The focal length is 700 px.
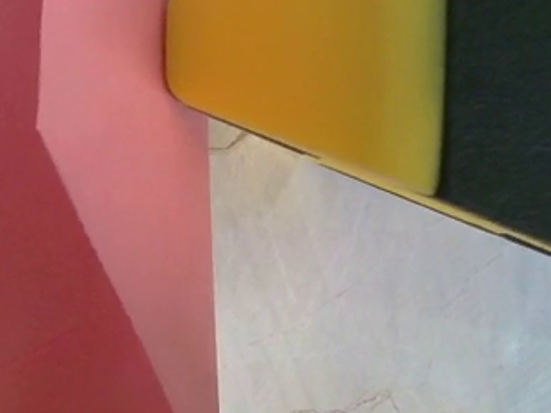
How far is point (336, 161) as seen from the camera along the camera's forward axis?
73 mm

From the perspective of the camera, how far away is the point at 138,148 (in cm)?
10.7

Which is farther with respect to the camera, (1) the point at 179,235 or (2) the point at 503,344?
(2) the point at 503,344

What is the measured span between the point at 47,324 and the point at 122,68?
39 millimetres

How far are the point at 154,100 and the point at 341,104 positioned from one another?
44mm

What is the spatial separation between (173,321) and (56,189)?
0.034m

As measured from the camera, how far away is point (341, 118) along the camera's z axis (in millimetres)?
71

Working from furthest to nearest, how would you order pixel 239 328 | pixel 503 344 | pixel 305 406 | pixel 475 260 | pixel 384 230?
pixel 503 344
pixel 475 260
pixel 384 230
pixel 305 406
pixel 239 328

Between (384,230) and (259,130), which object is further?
(384,230)

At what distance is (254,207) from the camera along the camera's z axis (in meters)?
0.141

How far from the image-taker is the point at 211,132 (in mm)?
130

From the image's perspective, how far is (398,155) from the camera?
6.8 cm

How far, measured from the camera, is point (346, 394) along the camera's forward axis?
173 millimetres

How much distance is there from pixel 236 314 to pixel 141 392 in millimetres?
31

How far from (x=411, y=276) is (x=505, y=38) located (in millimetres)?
137

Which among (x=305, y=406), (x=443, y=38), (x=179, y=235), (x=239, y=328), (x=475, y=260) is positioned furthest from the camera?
(x=475, y=260)

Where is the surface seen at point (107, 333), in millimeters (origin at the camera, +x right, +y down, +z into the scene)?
(-26, 20, 106)

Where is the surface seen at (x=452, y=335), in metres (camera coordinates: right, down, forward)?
(0.052, 0.039, 0.220)

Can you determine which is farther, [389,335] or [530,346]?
[530,346]

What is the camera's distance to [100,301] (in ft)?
0.345

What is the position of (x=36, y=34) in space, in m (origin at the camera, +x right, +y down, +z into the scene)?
(-0.033, -0.024, 0.094)

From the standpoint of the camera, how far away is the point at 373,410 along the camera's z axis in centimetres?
18.4

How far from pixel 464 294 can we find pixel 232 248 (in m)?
0.113
